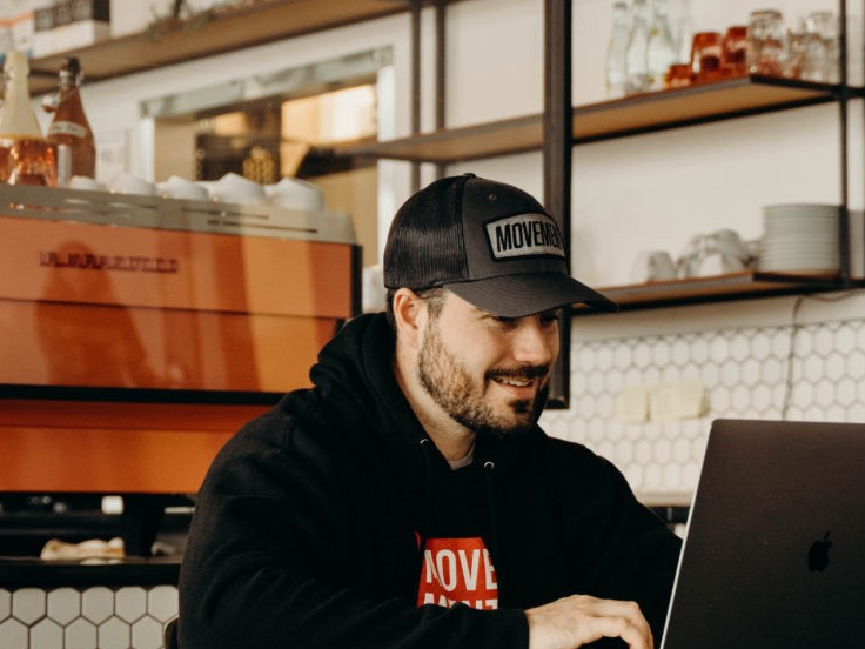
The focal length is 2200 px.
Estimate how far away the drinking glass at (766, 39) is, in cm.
402.3
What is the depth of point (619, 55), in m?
4.340
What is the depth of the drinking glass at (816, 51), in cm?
396.7
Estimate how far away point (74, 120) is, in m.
3.107
